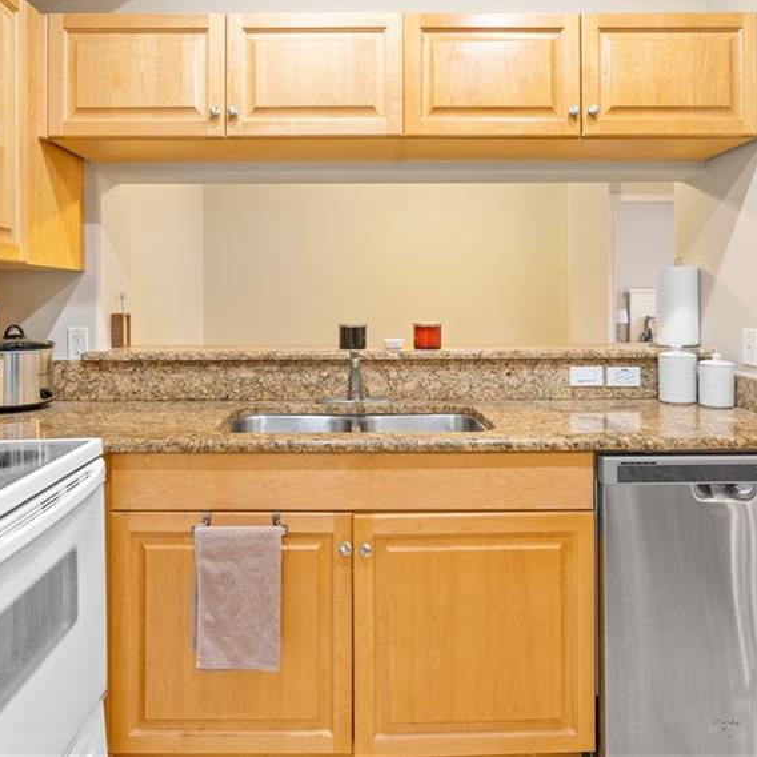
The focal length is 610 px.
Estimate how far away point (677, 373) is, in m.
1.995
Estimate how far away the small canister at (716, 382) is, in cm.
198.7
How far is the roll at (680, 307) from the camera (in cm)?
219.3
